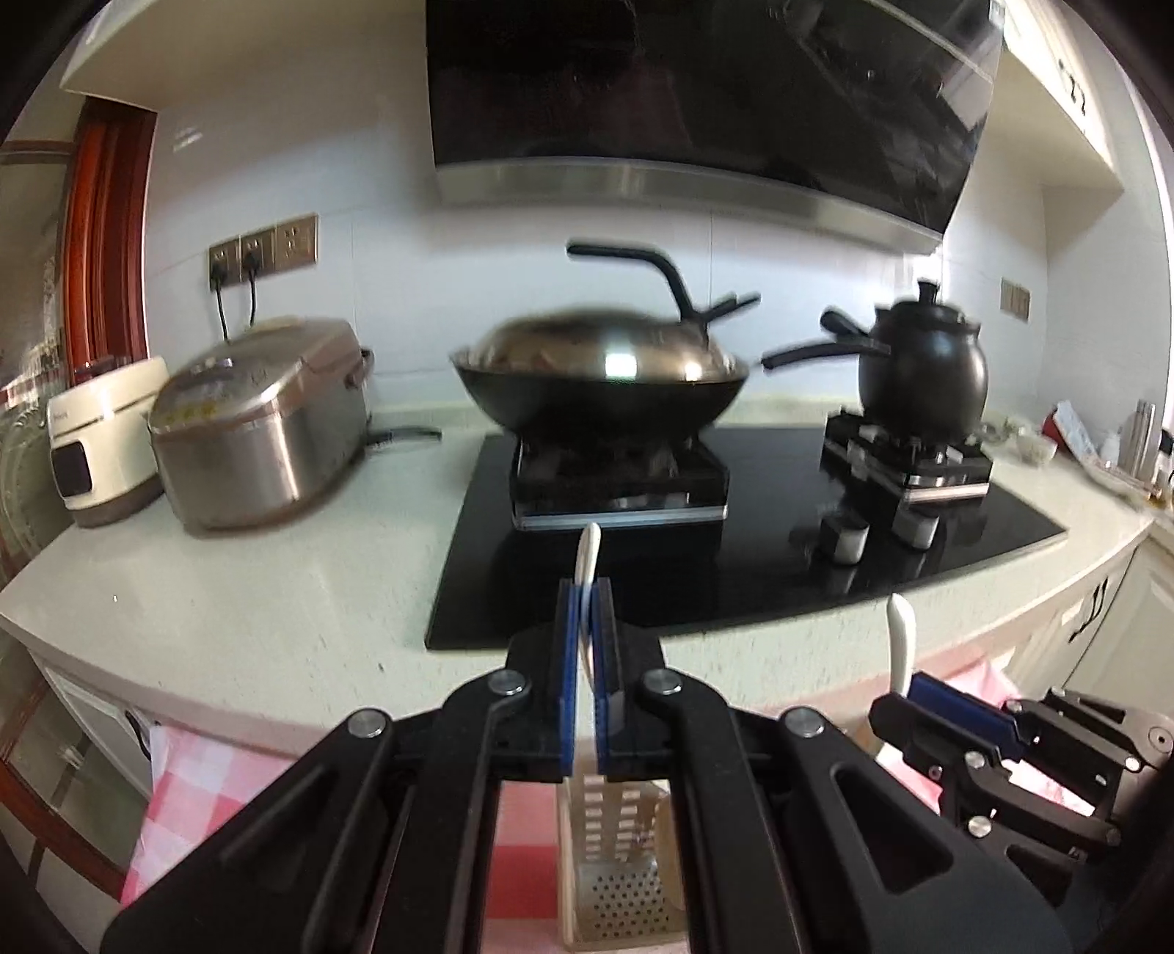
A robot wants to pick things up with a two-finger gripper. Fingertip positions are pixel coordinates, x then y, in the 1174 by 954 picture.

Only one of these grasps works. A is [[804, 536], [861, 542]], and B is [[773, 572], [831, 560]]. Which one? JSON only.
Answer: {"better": "A", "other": "finger_hits_object"}

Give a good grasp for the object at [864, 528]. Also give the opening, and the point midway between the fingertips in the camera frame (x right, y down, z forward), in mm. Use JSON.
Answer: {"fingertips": [[819, 569], [878, 552]], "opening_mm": 77, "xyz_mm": [234, 68, 346]}

